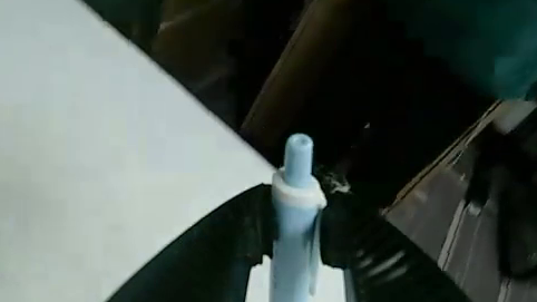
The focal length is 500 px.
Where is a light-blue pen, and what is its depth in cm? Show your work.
Pixel: (292, 273)
Opposite edges: (271, 264), (318, 265)
Size in pixels = sqrt((318 - 271)^2 + (265 - 264)^2) = 47 px
Physical size ≈ 1.3 cm
Depth = focal length * physical size / size in pixels = 500 * 1.3 / 47 = 13.8 cm
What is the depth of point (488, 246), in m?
1.81
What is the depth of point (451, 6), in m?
0.90
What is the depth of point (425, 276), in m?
0.10
